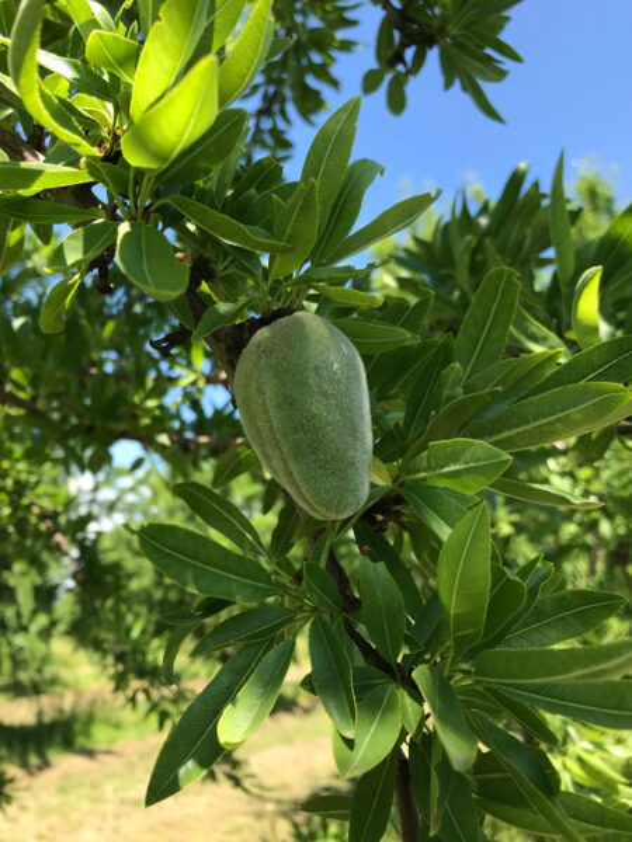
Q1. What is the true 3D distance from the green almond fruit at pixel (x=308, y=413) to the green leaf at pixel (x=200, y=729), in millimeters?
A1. 70mm

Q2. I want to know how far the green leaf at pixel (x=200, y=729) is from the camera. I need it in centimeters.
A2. 20.7cm

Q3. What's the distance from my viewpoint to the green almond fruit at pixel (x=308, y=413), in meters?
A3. 0.198m

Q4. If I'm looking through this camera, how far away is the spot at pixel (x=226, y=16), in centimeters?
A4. 20.8cm

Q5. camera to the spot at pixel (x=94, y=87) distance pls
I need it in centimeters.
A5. 21.3cm

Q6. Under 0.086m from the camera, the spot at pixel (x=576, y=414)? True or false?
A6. False

